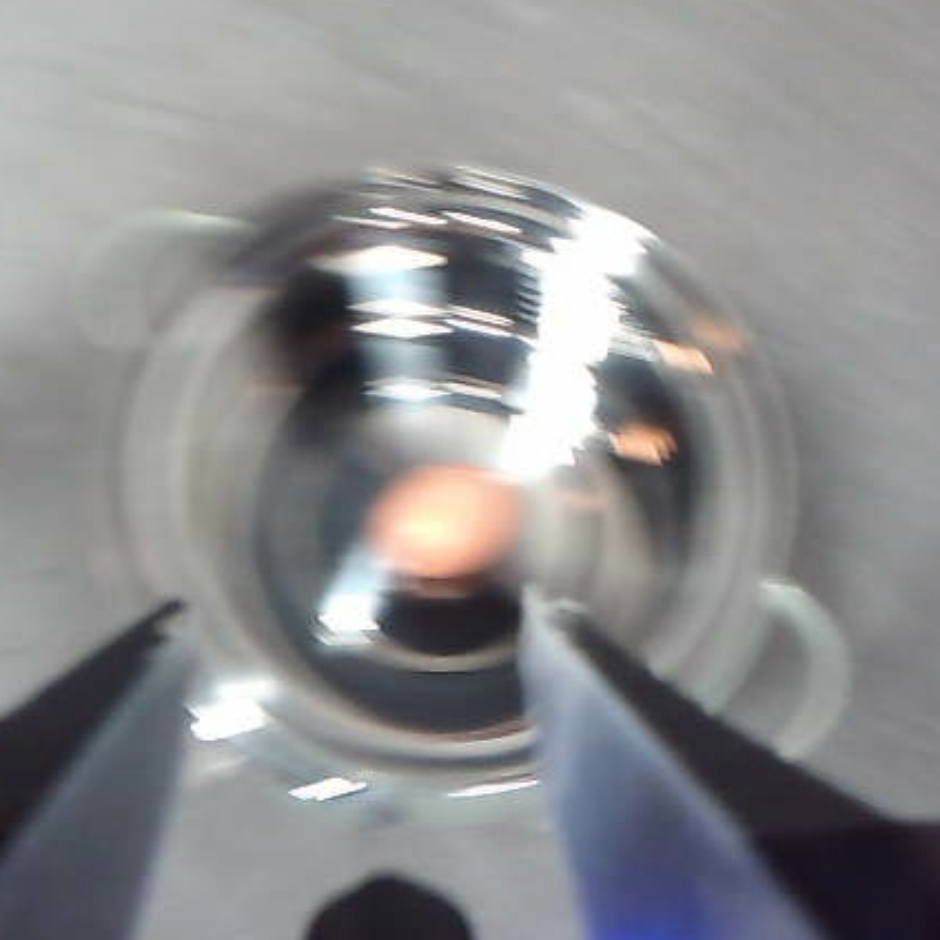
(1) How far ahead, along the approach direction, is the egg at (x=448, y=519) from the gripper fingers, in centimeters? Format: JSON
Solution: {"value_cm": 26.1}
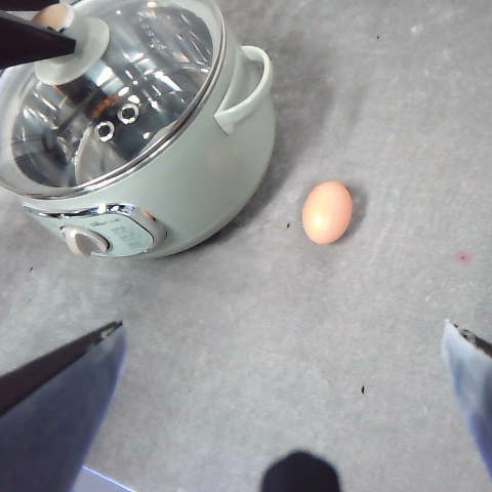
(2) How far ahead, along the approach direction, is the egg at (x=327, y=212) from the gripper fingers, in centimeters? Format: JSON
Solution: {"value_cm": 26.7}
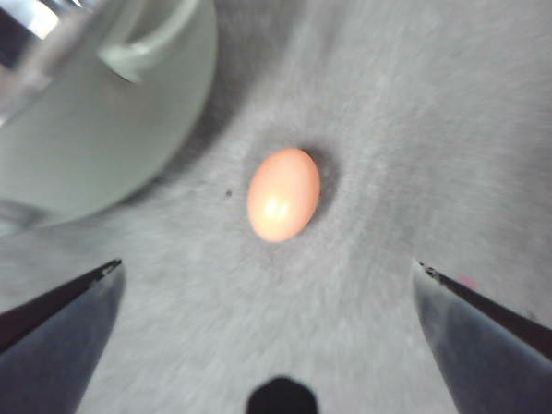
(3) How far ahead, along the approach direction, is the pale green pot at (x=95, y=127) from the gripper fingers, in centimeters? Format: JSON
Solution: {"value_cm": 10.5}
